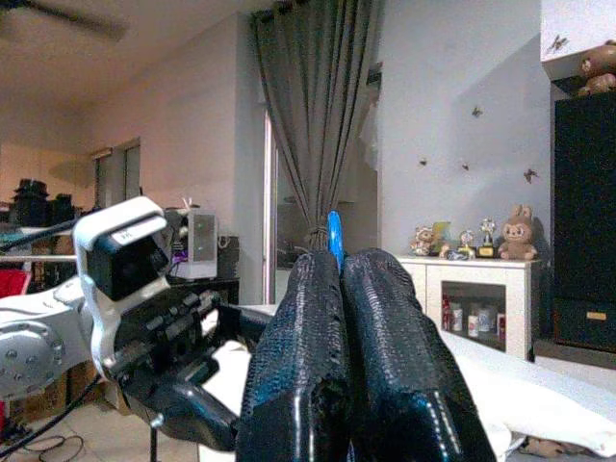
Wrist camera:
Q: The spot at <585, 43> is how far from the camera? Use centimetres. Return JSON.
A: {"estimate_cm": 107.9}
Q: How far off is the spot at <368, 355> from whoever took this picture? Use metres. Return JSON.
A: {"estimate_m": 0.062}
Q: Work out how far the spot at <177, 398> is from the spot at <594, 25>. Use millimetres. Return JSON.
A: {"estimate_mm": 1390}
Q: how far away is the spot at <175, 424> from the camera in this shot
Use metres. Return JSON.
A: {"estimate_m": 0.178}
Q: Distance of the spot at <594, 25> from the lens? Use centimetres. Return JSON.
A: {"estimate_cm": 107.0}
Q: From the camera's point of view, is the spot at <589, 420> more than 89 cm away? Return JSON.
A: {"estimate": false}
